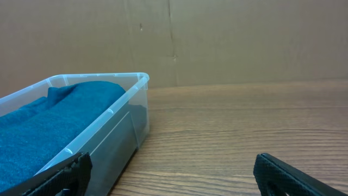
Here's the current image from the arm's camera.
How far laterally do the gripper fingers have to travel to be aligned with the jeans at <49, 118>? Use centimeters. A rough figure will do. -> Left by 19 cm.
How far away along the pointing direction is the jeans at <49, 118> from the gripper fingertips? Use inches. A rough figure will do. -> 6 in.
